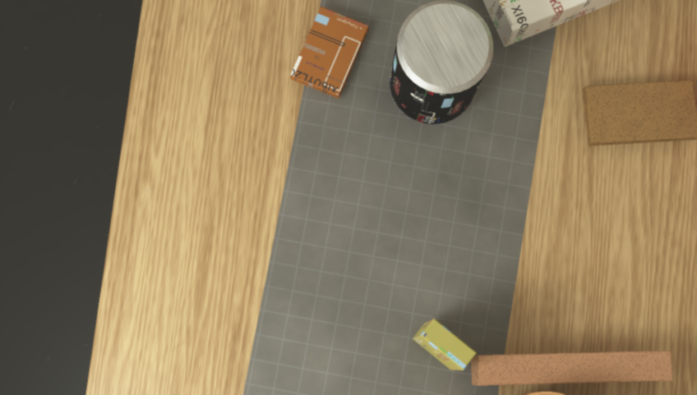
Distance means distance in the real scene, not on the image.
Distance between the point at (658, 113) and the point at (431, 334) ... 11.3 inches
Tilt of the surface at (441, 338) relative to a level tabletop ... 0°
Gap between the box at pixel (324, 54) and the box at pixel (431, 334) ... 8.0 inches
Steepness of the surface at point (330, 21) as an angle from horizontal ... 0°
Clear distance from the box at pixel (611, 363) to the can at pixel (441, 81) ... 7.8 inches
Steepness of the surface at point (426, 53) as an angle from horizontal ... 0°
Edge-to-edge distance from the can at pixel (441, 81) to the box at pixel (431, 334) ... 6.6 inches
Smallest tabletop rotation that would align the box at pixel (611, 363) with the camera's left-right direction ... 1°
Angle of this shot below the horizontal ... 81°
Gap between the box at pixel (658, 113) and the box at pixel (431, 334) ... 8.1 inches
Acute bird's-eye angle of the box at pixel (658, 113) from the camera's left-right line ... 4°
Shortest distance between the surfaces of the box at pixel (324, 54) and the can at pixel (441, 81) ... 1.2 inches
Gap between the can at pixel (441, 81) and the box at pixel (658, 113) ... 3.7 inches
